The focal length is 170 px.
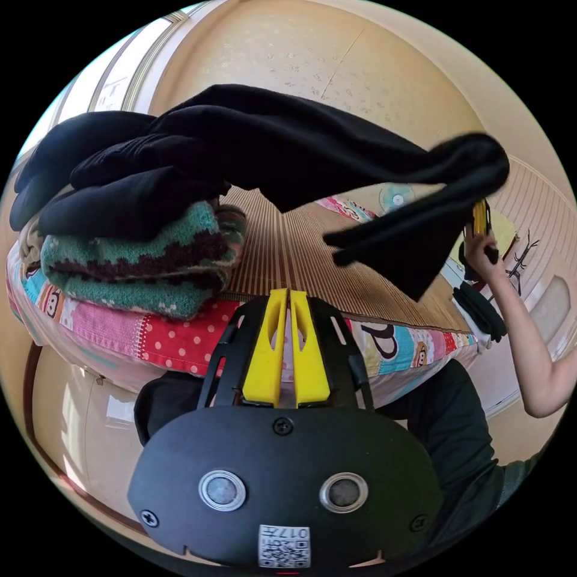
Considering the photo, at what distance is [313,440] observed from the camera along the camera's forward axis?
41mm
